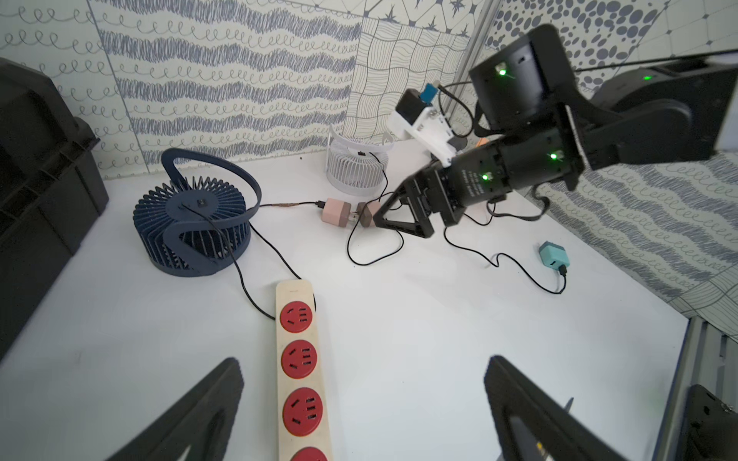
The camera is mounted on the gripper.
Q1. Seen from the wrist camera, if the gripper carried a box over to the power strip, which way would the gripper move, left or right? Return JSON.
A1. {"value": "left"}

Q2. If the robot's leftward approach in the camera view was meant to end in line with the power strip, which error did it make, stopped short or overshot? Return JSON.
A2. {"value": "stopped short"}

